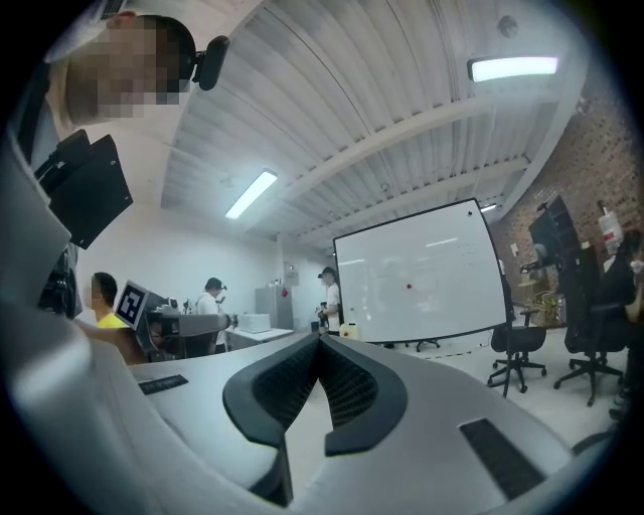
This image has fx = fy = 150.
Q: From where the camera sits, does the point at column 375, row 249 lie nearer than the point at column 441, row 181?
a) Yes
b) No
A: a)
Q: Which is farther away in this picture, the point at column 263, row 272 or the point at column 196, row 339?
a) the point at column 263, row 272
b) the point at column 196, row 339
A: a)
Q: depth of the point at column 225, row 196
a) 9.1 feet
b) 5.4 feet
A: a)
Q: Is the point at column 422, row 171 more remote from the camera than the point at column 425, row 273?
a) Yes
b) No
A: a)
